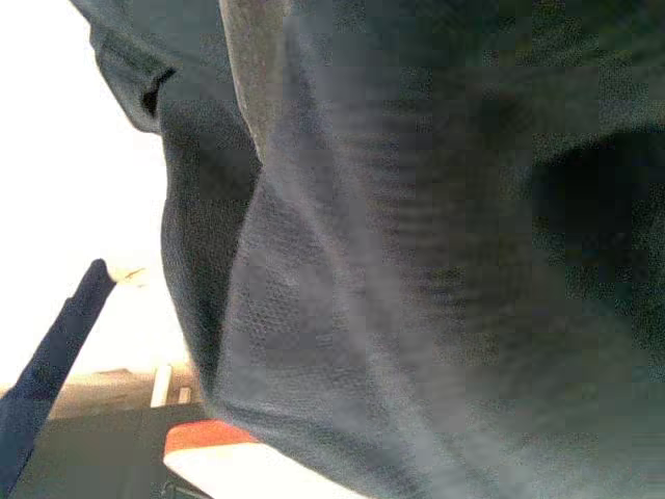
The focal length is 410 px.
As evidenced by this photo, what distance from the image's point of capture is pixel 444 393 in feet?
0.253

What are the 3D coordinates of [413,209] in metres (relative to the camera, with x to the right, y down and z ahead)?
(0.014, -0.008, 0.072)

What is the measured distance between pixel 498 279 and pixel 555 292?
0.034 ft

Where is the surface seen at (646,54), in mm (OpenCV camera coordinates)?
(53, -34, 68)

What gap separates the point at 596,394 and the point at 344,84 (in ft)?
0.227

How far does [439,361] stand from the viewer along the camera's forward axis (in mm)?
76

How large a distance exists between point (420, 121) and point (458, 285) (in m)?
0.029

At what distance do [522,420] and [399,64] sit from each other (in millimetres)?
66

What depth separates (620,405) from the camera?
68 millimetres

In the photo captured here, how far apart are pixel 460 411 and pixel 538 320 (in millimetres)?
22

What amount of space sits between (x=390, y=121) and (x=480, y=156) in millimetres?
17

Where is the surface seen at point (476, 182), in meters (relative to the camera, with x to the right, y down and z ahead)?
(0.025, -0.013, 0.070)

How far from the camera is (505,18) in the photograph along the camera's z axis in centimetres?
7.0

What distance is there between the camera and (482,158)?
70mm

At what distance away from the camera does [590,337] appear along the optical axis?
0.070 metres

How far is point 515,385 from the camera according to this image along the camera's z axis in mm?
72

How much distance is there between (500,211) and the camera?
71 mm

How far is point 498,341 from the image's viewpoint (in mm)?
72
